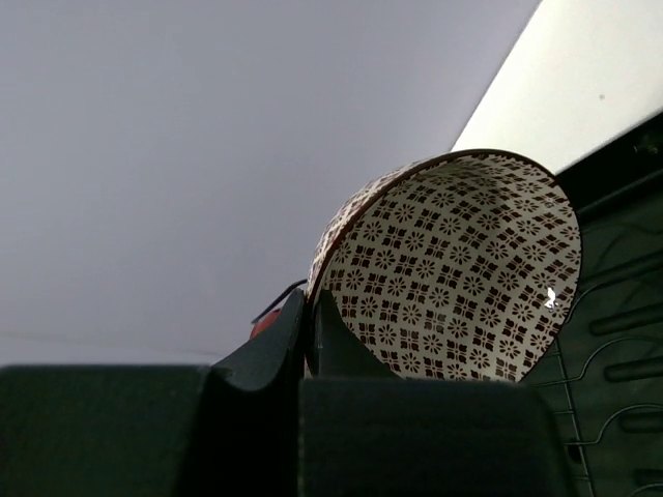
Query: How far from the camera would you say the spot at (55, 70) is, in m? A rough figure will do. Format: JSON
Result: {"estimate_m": 0.37}
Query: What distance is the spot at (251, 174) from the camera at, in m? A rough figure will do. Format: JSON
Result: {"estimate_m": 0.47}
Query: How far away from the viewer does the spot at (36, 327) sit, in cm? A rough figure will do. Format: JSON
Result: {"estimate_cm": 54}
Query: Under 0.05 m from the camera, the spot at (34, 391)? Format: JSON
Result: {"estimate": true}
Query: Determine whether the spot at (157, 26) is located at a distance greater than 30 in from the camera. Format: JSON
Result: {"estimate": false}
